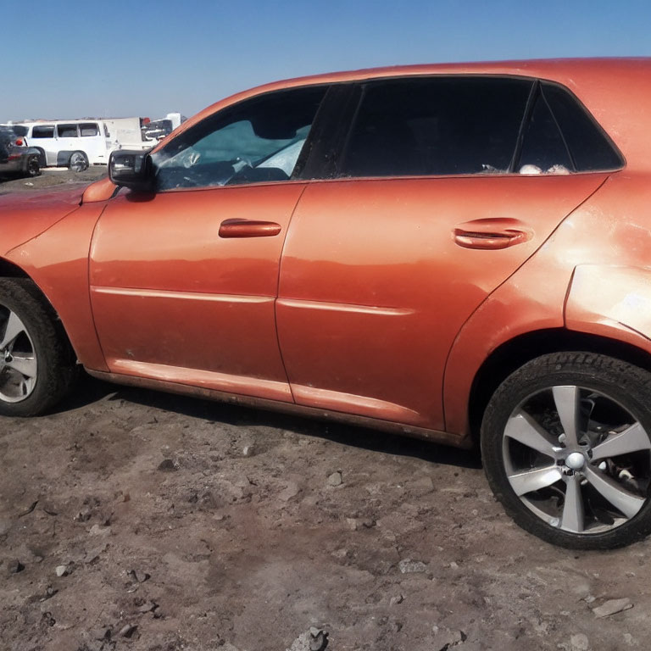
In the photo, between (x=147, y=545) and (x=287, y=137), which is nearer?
(x=147, y=545)

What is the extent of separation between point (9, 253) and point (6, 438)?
3.07 feet

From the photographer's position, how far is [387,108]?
321cm

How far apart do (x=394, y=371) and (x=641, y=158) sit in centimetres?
117

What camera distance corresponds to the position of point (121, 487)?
335 cm

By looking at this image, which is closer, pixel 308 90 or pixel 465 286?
pixel 465 286

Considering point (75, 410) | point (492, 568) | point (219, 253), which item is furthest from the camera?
point (75, 410)

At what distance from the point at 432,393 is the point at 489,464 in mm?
337

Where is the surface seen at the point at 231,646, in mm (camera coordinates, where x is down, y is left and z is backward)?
(986, 288, -2359)

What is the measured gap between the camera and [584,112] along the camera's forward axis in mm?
2732

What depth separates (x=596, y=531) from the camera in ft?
8.94

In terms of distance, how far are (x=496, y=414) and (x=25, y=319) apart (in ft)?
7.97

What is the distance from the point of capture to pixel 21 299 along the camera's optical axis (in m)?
3.88

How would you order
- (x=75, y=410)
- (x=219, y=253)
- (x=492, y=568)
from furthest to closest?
(x=75, y=410), (x=219, y=253), (x=492, y=568)

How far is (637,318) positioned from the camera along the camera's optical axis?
2463 millimetres

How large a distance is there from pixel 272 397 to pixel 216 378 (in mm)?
301

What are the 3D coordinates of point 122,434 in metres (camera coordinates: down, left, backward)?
(0.55, 1.03, -3.90)

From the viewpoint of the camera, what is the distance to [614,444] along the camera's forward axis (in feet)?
8.63

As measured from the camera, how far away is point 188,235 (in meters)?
3.35

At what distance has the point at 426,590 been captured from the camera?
8.54 ft

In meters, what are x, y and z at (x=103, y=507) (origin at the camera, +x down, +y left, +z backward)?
(0.76, 0.92, -3.19)

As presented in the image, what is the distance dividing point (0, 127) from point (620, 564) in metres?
32.3

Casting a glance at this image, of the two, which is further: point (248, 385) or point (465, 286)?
point (248, 385)
